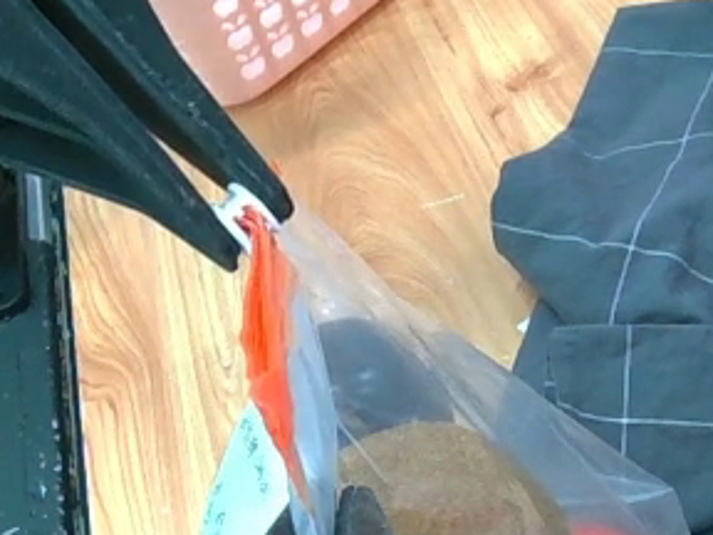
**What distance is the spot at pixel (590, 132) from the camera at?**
The range from the camera to the spot at pixel (590, 132) is 50 centimetres.

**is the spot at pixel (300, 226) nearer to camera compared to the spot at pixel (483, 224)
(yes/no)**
Yes.

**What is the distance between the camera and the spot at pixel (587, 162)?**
The scene depth at the spot at pixel (587, 162) is 47 centimetres.

